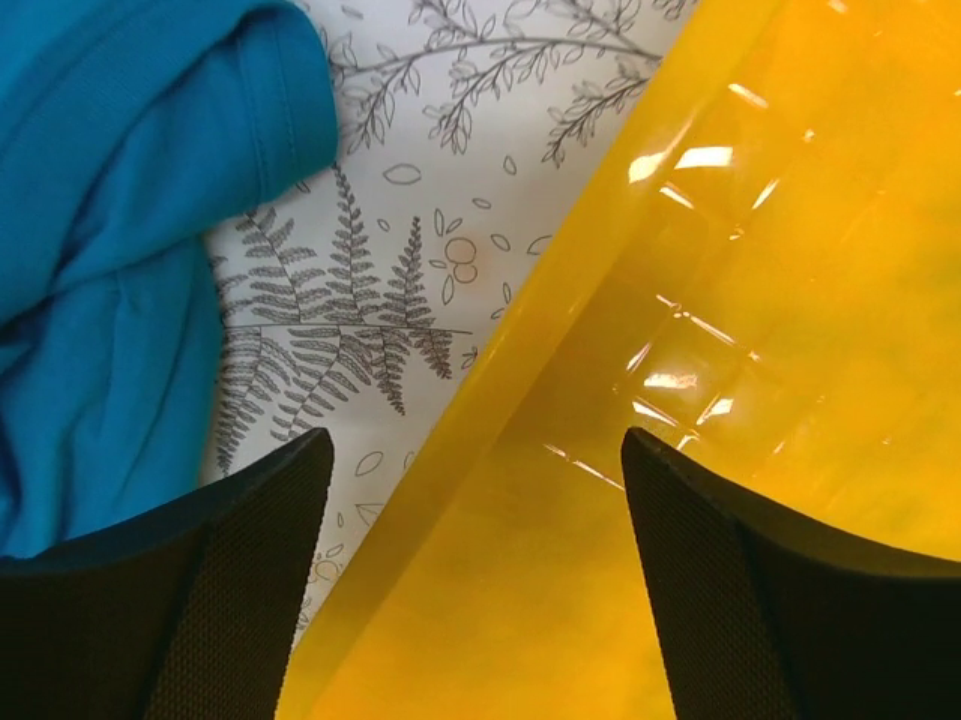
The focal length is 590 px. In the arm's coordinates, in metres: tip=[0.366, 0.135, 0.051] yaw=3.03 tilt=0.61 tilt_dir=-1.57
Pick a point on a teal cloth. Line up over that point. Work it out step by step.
Teal cloth: at (158, 119)
Spot straight below the gripper: (486, 398)
Gap right in the image ~ -0.075 m
Gap up in the image ~ 0.078 m
Image right, in the arm's axes = (cos(yaw), sin(yaw)) = (cos(3.03), sin(3.03)) = (-0.994, 0.111)
Image up, in the arm's axes = (-sin(yaw), cos(yaw)) = (-0.111, -0.994)
Move = gap right * image right + gap up * image up = -0.075 * (-0.994, 0.111) + 0.078 * (-0.111, -0.994) = (0.066, -0.086) m
Target = tip + move = (0.366, 0.135) + (0.066, -0.086) = (0.432, 0.049) m
Distance to move = sqrt(0.066**2 + (-0.086)**2) = 0.108 m
Lined up to begin with (within 0.02 m)? 0.108 >= 0.02, so no
